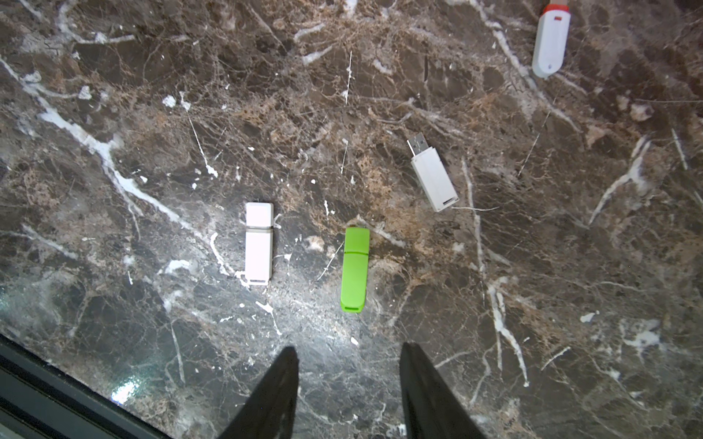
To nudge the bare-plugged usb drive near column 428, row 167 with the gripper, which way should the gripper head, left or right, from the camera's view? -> Right.
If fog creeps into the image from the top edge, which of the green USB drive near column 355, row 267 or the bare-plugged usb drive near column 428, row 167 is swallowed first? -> The bare-plugged usb drive.
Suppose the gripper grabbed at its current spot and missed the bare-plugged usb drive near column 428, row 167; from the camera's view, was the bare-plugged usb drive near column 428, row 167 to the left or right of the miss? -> Right.
